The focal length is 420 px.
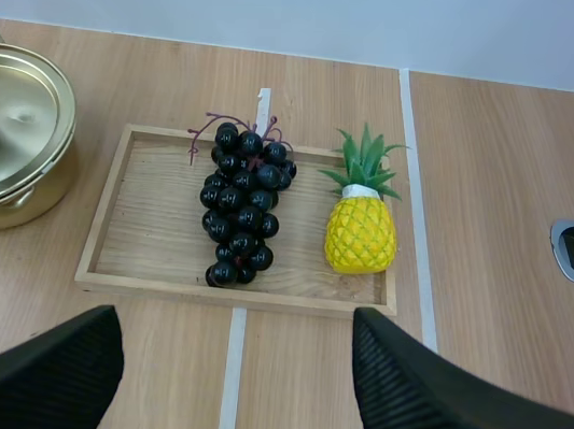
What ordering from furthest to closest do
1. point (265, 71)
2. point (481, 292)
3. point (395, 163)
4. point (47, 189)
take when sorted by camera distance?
point (265, 71), point (395, 163), point (481, 292), point (47, 189)

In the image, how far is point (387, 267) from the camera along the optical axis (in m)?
0.338

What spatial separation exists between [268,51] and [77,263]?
0.319 metres

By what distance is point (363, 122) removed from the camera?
462 millimetres

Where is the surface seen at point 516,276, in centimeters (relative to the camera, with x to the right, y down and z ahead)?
(21.8, 5.9, 39.6)

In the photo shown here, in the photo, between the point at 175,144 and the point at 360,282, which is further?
the point at 175,144

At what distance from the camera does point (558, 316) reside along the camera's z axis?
382 millimetres

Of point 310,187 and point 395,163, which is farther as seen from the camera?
point 395,163

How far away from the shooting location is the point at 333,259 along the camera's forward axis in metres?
0.341

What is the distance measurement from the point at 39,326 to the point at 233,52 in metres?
0.352

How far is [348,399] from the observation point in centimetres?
33.1

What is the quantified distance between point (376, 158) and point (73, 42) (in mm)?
372

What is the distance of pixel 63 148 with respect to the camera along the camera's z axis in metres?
0.327

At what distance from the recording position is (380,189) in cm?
36.5

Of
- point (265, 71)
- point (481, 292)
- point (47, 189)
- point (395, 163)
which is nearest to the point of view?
point (47, 189)

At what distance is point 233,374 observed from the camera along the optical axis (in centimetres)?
33.0

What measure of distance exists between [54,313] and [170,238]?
110 mm

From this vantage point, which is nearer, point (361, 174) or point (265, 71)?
point (361, 174)

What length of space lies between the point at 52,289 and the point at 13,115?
147 millimetres

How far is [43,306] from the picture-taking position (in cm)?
33.8

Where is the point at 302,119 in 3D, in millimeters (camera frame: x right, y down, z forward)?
(16, -103, 455)

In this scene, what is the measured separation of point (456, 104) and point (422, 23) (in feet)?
0.334

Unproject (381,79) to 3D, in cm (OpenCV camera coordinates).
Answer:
(11.3, -16.2, 49.6)
